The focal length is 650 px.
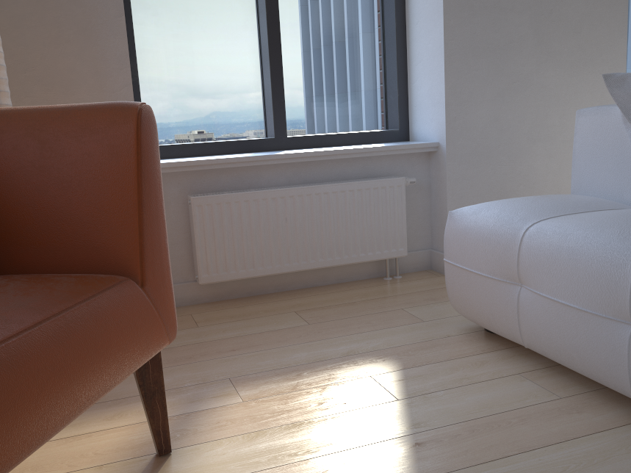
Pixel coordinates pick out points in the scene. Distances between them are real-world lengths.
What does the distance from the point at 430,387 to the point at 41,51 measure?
5.64 feet

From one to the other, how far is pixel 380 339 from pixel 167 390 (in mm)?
714

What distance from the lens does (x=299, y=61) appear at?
3057 millimetres

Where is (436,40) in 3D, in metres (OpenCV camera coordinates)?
(0.53, -0.85, 2.83)

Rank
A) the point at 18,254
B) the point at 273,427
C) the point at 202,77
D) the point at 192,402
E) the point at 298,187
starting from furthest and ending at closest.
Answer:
the point at 202,77
the point at 298,187
the point at 192,402
the point at 273,427
the point at 18,254

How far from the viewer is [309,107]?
3.11 m

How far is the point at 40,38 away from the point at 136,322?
143 centimetres

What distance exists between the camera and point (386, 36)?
316 cm

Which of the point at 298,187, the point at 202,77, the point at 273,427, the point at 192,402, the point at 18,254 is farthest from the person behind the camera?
the point at 202,77

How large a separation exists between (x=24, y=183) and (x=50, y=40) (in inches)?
44.3

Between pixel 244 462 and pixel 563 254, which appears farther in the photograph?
pixel 563 254

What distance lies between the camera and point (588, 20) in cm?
301

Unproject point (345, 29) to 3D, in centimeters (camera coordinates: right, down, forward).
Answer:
(14, -99, 311)

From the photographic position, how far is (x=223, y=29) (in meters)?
2.92

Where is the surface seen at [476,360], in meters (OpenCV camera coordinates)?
(0.48, 0.37, 1.94)

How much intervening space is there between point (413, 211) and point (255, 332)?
107 centimetres

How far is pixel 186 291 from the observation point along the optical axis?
8.89ft

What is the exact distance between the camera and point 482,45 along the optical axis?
2844 millimetres

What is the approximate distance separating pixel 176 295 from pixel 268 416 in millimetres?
1157

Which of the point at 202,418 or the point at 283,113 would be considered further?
the point at 283,113

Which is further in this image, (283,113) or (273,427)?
(283,113)

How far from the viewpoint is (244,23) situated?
295cm

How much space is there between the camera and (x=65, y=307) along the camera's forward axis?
1.11 meters
